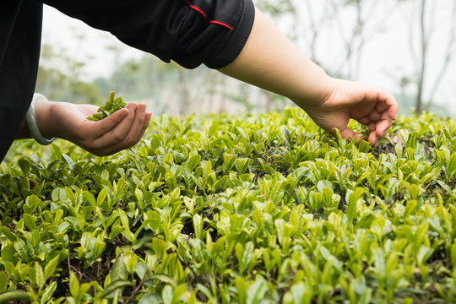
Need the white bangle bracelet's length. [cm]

6.8 cm.

